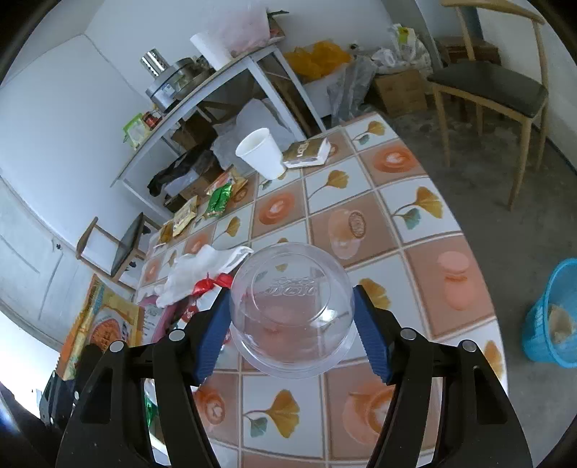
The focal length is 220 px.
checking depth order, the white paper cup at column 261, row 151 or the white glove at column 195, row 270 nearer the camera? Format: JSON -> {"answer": "white glove"}
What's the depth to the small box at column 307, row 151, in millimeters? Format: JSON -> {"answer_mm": 358}
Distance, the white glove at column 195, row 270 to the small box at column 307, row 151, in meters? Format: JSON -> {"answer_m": 0.262}
